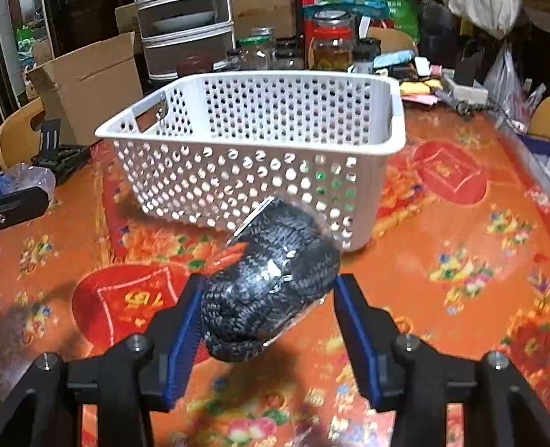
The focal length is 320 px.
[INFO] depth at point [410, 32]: 36.4 inches
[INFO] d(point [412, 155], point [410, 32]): 32.1 inches
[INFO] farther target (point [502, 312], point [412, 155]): point [412, 155]
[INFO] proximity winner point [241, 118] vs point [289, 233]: point [289, 233]
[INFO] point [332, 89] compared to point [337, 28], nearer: point [332, 89]
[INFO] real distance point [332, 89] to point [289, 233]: 12.8 inches
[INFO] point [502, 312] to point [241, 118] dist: 16.4 inches
